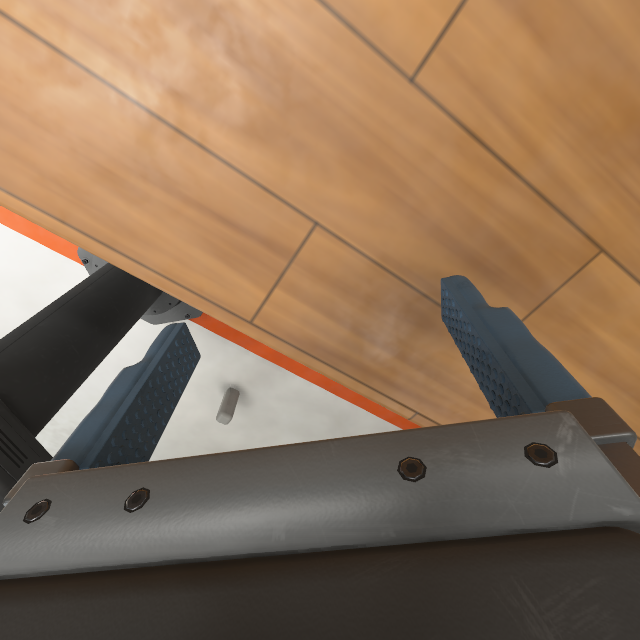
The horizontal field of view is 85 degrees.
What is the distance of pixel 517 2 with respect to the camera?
0.734 feet

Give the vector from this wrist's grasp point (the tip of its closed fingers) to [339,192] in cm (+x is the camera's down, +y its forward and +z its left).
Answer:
(-10.4, 13.0, -1.9)

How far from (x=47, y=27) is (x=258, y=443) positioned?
5.573 feet

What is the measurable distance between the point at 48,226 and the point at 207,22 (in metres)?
0.210

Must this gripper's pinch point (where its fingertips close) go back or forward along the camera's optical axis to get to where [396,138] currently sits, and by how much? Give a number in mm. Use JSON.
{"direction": "forward", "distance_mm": 110}

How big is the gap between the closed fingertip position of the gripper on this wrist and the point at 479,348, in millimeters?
71

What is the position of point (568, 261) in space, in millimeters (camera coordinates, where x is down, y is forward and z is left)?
(-52, 313, -223)

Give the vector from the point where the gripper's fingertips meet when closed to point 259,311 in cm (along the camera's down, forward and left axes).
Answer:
(-0.8, 18.9, 5.6)

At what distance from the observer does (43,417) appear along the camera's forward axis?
639mm

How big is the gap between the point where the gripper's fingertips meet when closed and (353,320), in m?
0.197

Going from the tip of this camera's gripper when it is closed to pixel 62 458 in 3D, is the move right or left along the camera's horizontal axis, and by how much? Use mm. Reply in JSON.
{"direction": "left", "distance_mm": 67}

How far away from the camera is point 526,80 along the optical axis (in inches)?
9.64

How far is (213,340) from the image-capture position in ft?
4.618

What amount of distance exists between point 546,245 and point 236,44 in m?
0.291

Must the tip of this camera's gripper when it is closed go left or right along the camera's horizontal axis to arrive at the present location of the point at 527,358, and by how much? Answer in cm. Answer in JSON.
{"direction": "right", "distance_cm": 5.9}

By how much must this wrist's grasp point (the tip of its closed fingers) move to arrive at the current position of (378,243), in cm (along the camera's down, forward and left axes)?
(-6.7, 15.2, -5.5)

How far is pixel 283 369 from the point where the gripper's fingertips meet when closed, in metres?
1.351

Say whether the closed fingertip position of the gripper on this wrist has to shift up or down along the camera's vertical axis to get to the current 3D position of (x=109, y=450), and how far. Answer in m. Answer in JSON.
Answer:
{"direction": "down", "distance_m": 0.037}

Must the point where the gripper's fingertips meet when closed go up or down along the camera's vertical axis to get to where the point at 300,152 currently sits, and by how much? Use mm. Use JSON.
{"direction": "up", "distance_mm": 129}

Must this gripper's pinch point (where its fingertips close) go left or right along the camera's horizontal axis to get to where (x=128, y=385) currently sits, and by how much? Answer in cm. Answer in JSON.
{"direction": "left", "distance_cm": 6.2}
